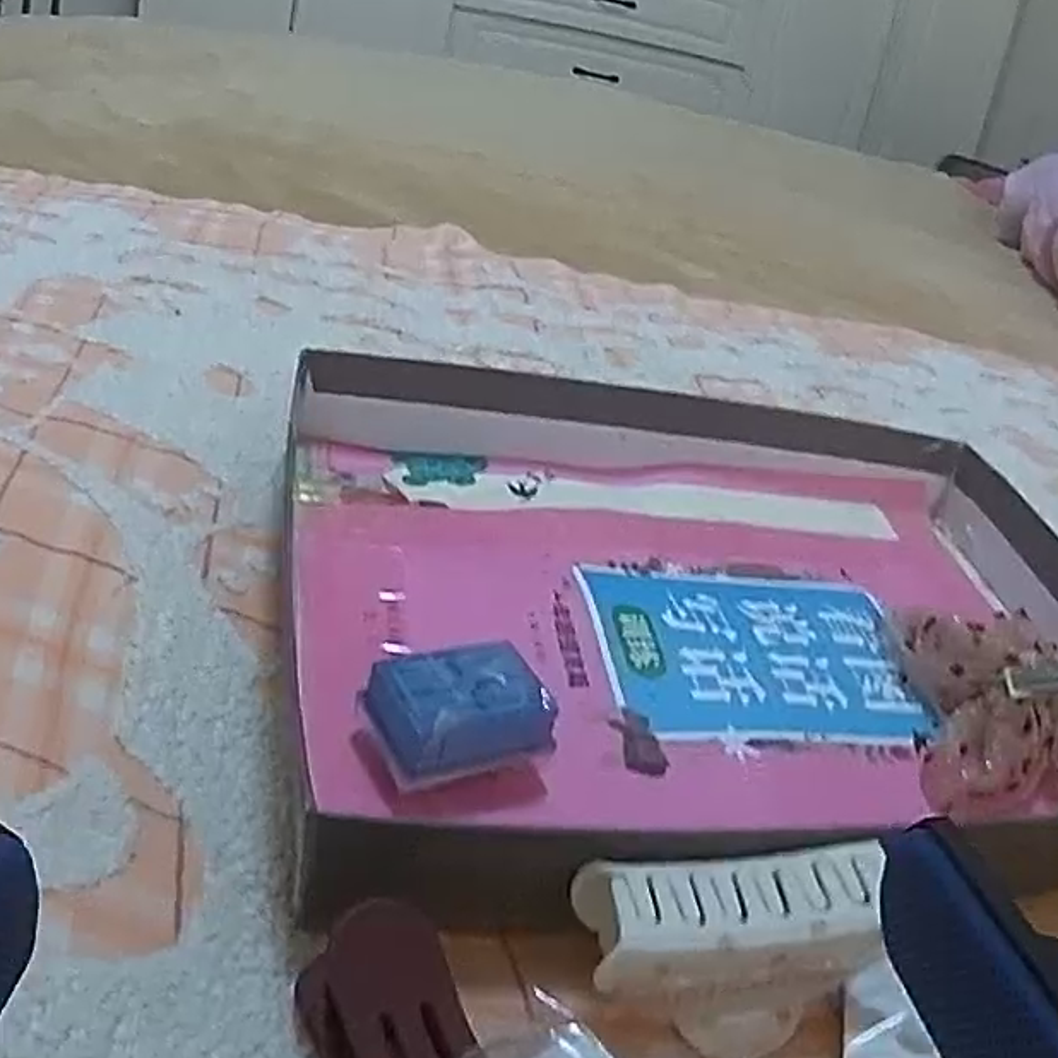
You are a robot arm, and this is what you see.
If the robot picked up the white comb clip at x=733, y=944, would it need to carry it left or right to reach the small blue box at x=449, y=713?

left

Is the small blue box at x=449, y=713 more than 1 in wide?

yes

Which way does the small blue box at x=449, y=713 have to go in the picture to reach the white comb clip? Up or down?

down

